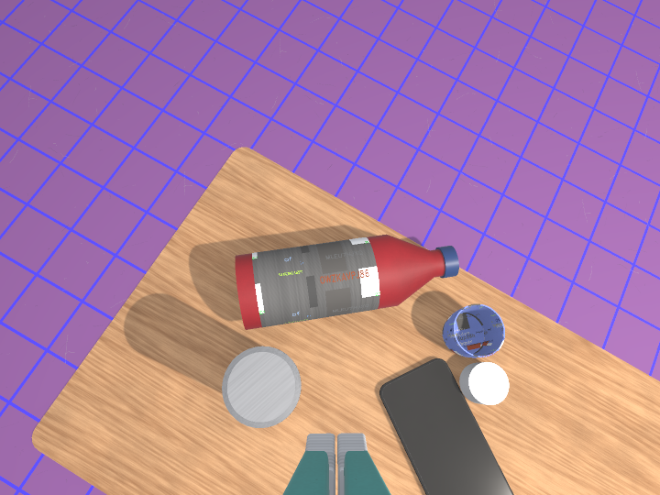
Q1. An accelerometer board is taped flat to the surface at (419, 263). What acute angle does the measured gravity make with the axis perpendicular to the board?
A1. 29°

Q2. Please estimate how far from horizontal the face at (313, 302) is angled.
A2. 42°

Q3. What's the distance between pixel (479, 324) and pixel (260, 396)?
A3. 25 cm

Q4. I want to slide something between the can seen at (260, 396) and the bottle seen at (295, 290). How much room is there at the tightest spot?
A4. 2 cm

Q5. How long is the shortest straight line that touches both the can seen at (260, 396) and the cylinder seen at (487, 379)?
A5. 16 cm

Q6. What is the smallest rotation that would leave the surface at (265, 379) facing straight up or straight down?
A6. 0°

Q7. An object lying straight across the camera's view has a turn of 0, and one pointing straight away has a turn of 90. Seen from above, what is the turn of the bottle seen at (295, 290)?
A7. 10°

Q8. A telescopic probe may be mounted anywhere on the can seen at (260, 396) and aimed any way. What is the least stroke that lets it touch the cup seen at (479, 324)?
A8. 14 cm

